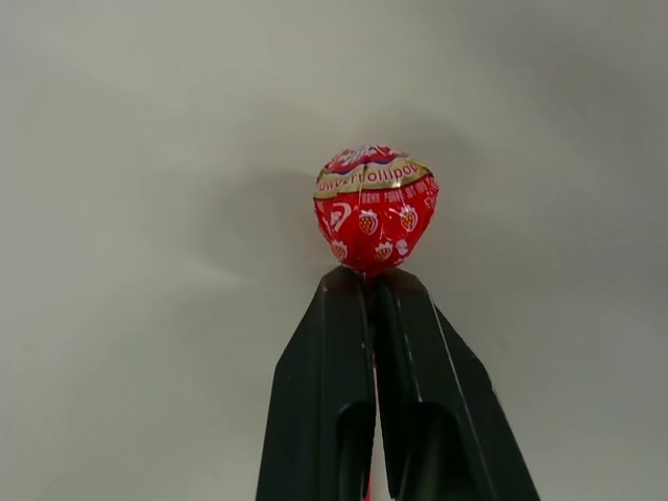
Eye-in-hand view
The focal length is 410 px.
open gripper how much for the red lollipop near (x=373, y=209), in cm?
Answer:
2.6 centimeters
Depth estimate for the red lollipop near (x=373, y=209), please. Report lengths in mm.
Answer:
82 millimeters
